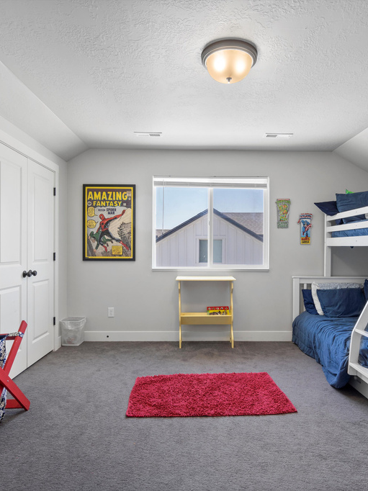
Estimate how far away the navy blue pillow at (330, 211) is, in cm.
400.8
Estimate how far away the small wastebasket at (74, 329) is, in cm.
396.3
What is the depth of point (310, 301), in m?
4.047
